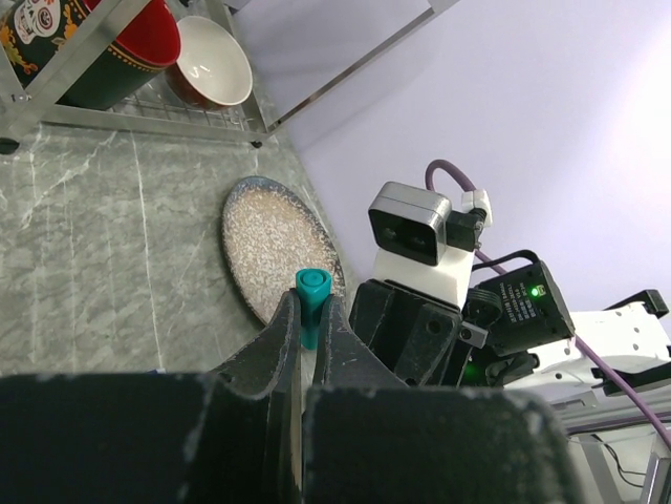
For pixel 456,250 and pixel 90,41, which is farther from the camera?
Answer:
Pixel 90,41
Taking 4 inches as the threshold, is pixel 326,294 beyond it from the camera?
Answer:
Yes
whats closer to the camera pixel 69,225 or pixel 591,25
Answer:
Pixel 69,225
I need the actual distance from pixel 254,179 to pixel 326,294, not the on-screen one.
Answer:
Around 19.8 inches
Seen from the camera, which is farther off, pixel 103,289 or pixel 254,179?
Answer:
Pixel 254,179
